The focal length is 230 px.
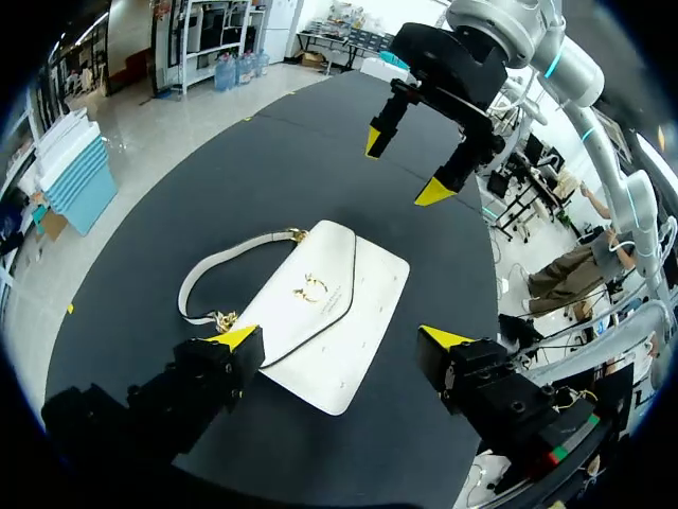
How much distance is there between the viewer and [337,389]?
0.19 metres

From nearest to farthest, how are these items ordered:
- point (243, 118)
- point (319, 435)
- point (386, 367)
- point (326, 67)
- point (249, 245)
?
1. point (319, 435)
2. point (386, 367)
3. point (249, 245)
4. point (243, 118)
5. point (326, 67)

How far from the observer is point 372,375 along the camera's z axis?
25.2 centimetres

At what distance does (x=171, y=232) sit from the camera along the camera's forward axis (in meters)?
0.27

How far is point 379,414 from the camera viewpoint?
0.23m

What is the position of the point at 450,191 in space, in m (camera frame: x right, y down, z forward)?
(0.109, -0.060, 0.193)

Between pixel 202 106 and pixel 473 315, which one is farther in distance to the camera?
pixel 202 106

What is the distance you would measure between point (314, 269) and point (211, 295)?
5.49 inches

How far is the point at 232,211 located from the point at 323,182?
17.8 centimetres

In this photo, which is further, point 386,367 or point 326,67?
point 326,67

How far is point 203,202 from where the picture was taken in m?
0.32

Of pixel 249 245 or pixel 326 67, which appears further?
pixel 326 67

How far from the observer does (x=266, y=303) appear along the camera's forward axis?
0.22 m

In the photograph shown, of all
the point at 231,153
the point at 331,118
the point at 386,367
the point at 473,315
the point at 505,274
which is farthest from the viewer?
the point at 505,274

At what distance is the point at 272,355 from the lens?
0.19 m

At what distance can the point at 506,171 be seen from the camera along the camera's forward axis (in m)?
1.72

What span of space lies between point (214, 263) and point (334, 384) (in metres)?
0.21

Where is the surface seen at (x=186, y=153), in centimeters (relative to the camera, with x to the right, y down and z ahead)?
(-130.4, -85.8, 146.5)

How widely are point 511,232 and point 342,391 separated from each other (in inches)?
100.25

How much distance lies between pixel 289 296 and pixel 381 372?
0.508ft

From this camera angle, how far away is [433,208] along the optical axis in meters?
0.47

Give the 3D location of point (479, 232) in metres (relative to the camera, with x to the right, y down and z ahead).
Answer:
(0.345, -0.050, 0.473)

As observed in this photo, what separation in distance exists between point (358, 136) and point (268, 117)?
25.6 cm
